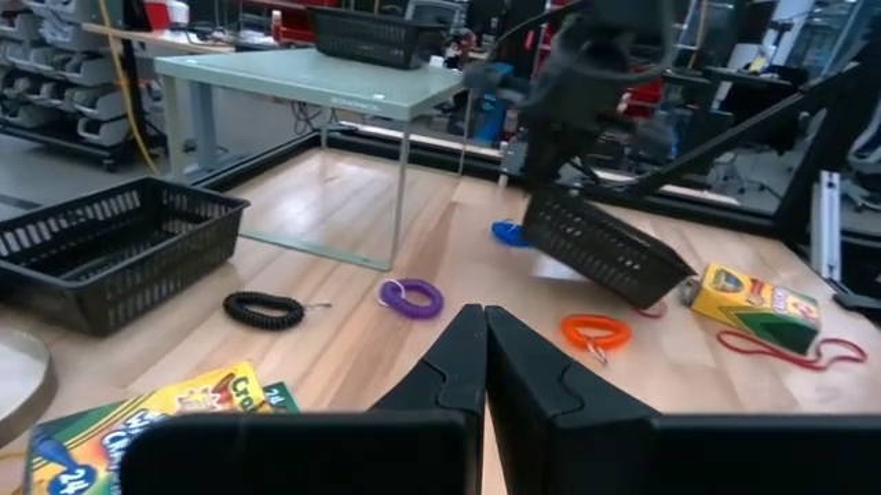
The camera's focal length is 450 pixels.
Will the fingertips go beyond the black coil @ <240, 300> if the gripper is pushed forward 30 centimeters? Yes.
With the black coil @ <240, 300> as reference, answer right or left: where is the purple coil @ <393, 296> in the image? Right.
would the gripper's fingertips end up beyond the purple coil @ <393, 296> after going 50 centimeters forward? Yes.
